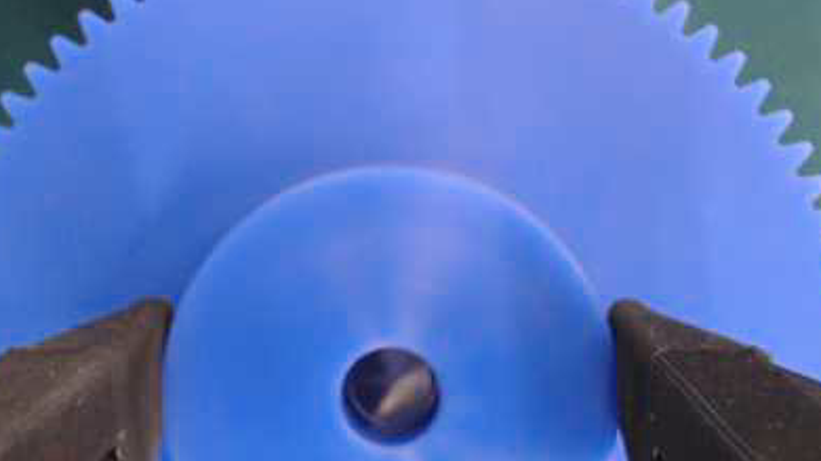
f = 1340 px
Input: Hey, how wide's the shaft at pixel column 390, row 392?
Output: The shaft at pixel column 390, row 392: about 1.1 cm.
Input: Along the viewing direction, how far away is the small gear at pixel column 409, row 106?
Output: Maybe 16.4 cm.
